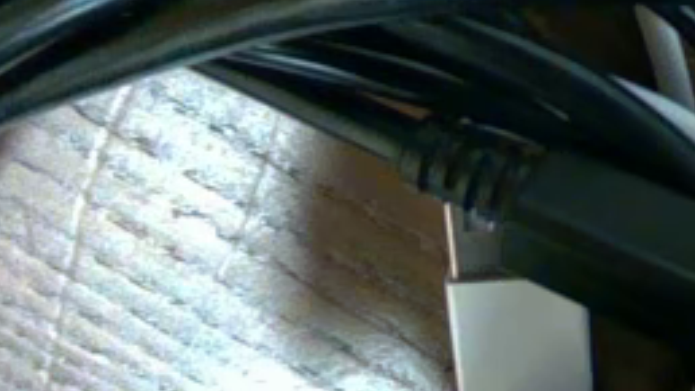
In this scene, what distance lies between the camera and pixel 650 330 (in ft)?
0.226

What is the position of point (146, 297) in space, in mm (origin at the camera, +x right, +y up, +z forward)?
(-20, -10, 96)

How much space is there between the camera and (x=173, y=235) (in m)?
0.092

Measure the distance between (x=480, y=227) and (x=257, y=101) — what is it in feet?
0.077

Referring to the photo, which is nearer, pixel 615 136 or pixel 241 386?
pixel 615 136

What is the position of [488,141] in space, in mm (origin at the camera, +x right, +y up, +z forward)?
(12, 5, 73)

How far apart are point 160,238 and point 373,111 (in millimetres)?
28

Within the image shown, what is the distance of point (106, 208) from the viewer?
9.3cm

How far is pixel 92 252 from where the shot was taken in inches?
3.73

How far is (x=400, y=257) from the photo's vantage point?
0.291ft

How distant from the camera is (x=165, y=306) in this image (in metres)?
0.096

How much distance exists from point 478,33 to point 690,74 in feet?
0.068

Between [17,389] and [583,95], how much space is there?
0.069m

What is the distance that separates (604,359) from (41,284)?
0.058 m

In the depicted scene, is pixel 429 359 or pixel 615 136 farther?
pixel 429 359

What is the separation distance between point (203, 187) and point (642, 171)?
42mm

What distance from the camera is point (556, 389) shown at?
0.083m

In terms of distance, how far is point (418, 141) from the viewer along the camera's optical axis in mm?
75

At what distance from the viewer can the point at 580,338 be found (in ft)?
0.266

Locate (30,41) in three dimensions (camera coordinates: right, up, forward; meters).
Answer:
(-0.025, 0.013, 0.077)

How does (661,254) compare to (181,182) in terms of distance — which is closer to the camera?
(661,254)
